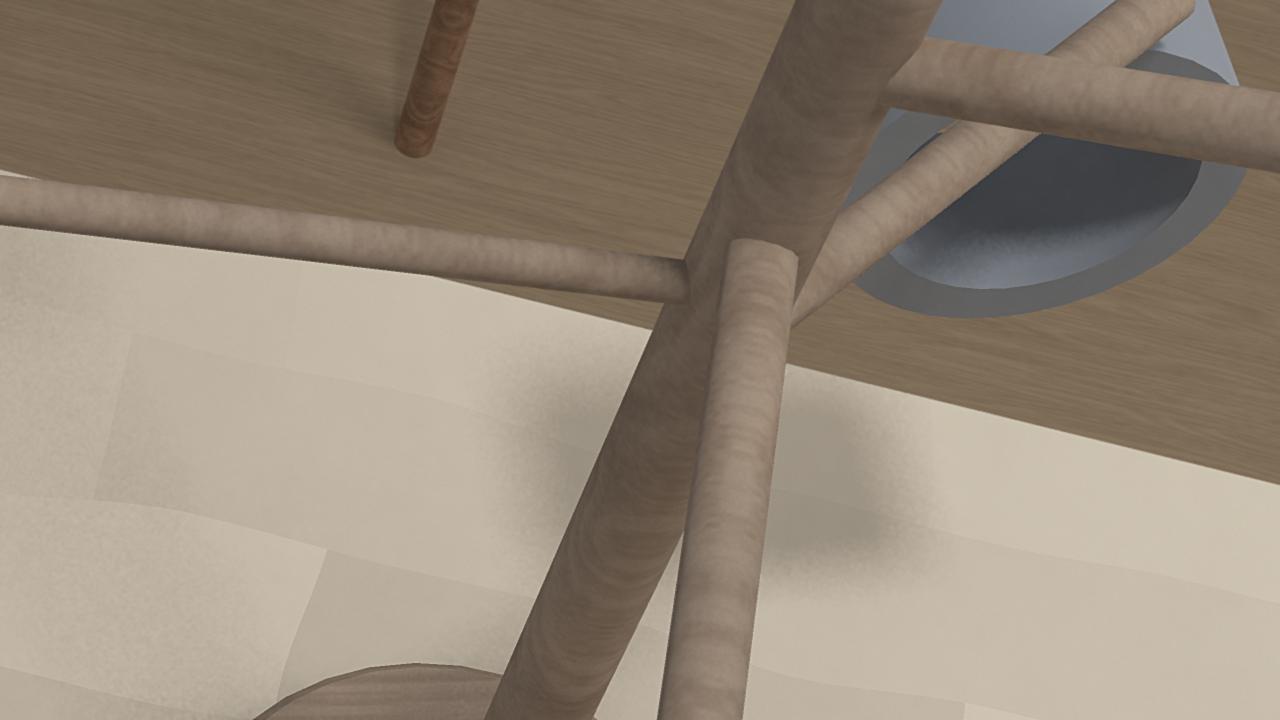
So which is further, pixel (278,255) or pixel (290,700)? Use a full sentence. Out of pixel (278,255) and pixel (290,700), the one further from the camera is pixel (290,700).
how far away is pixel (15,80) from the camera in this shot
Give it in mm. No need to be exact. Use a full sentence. Pixel (15,80) is at a depth of 2153 millimetres.
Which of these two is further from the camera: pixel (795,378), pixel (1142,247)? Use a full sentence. Looking at pixel (795,378) and pixel (1142,247), the one further back is pixel (795,378).
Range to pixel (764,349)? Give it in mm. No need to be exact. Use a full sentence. The camera is separated from pixel (764,349) by 543 millimetres.
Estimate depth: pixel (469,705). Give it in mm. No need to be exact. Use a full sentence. The range from the camera to pixel (469,705) is 826 millimetres.
